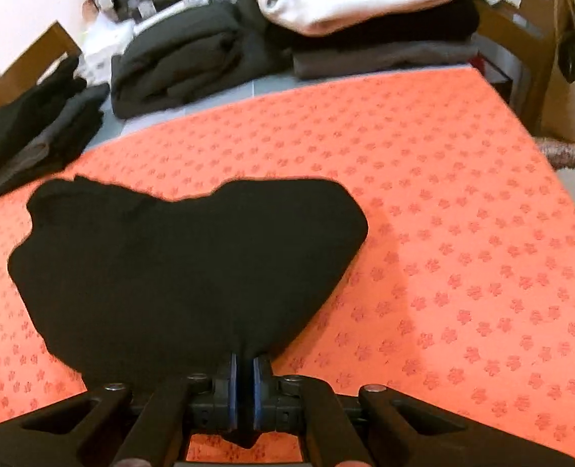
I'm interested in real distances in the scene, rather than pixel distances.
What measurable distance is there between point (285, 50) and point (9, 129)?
1.329ft

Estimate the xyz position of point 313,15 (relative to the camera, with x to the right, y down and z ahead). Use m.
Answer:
(0.036, -0.247, 0.373)

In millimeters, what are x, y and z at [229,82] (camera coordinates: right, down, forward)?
(-73, -206, 479)

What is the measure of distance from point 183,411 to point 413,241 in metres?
0.249

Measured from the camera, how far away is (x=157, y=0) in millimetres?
736

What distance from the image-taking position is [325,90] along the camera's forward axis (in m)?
0.441

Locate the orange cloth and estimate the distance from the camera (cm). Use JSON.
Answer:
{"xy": [457, 213], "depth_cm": 29.7}

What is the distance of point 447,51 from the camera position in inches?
16.59

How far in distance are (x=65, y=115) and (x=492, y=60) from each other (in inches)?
40.67

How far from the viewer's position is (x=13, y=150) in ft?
1.424

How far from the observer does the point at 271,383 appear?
0.098m

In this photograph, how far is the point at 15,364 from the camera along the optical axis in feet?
0.927

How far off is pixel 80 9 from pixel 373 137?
1.036 m

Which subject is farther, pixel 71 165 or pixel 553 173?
pixel 71 165

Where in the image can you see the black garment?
(184, 274)

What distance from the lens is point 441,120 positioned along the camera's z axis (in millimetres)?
371

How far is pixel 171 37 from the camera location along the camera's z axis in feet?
1.377

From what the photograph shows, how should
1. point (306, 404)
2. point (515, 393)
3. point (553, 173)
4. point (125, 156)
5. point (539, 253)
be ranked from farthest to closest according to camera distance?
point (125, 156) → point (553, 173) → point (539, 253) → point (515, 393) → point (306, 404)

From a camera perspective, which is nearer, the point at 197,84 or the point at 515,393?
the point at 515,393
